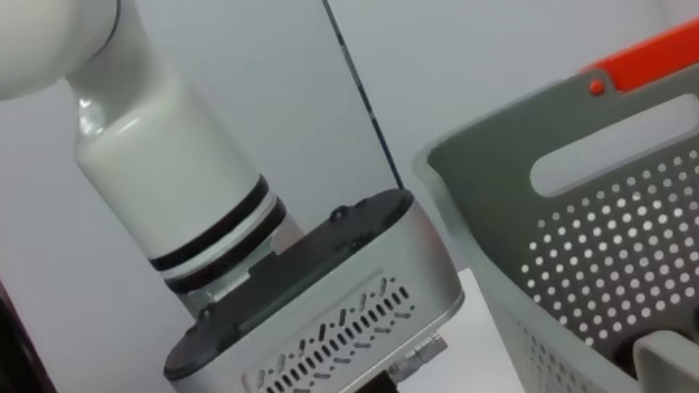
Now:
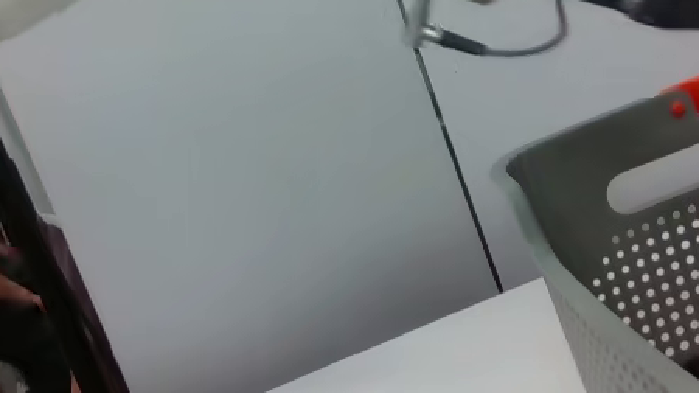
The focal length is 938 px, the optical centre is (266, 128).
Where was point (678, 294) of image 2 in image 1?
[607, 275]
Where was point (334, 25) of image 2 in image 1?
[255, 19]
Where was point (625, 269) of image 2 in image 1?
[553, 253]
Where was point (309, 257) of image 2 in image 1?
hidden
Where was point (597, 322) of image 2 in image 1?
[521, 314]
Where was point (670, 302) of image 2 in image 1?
[600, 283]
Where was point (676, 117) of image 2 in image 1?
[595, 95]
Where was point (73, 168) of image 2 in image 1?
out of view
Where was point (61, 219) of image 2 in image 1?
out of view
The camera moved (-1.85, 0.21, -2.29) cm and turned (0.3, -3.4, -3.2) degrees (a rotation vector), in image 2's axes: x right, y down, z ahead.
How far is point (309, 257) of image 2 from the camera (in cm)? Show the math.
Same point in image 1: hidden, so can't triangulate
Depth ≈ 94.9 cm
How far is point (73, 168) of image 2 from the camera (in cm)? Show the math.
Same point in image 1: out of view, so can't triangulate
Depth ≈ 92.5 cm
